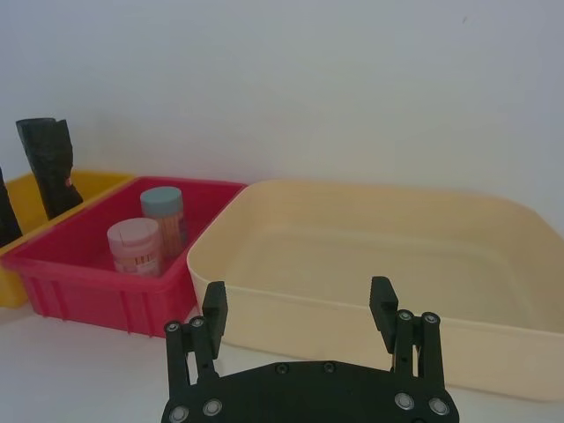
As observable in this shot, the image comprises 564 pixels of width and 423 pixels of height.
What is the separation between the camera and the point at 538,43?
0.36 m

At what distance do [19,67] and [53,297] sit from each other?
0.42 m

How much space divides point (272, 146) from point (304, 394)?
1.397 feet

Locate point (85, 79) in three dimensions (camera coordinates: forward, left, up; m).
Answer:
(0.534, 0.308, 0.205)

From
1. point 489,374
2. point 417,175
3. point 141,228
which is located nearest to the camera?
point 489,374

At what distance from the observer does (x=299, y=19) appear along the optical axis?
0.42 m

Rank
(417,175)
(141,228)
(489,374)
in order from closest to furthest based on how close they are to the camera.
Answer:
(489,374)
(141,228)
(417,175)

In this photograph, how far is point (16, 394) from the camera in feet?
0.95

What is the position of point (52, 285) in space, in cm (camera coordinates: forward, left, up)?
(32.5, 21.9, -7.0)

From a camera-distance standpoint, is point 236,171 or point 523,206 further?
point 236,171

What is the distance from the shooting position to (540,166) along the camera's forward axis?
0.42 meters

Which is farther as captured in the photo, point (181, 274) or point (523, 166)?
point (523, 166)

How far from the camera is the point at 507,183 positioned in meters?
0.44

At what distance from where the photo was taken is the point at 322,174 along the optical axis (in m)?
0.50

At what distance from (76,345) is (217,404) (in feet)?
0.99

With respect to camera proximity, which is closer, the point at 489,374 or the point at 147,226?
the point at 489,374

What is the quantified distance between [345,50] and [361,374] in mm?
397

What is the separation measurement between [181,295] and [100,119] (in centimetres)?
38.5

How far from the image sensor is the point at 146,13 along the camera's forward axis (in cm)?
46.8

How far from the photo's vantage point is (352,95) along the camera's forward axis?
1.437ft

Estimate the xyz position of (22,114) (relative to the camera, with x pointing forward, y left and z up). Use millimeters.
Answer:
(588, 448, 167)

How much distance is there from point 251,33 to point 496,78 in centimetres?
29.6

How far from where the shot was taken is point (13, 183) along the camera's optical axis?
1.646 ft
